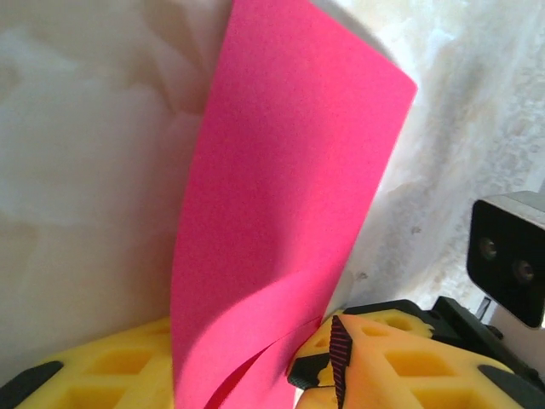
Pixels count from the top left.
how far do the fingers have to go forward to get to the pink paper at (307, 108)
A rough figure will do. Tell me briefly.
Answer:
21 millimetres more.
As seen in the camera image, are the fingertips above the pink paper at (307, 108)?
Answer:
No.
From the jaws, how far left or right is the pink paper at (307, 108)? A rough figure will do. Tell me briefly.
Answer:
Looks like 10 millimetres right.
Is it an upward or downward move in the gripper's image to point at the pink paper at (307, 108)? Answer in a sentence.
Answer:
It's up.
